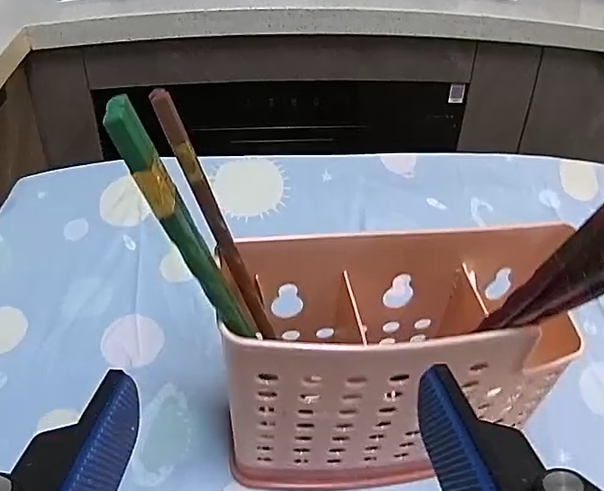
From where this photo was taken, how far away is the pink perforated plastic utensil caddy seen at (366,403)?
I'd estimate 9.8 inches.

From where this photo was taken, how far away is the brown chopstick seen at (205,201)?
I'd estimate 9.3 inches.

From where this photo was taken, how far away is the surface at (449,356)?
I'd estimate 8.9 inches.

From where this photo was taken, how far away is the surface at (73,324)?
I'd estimate 15.3 inches.

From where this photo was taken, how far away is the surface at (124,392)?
I'd estimate 4.3 inches.

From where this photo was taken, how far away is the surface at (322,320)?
I'd estimate 11.7 inches.

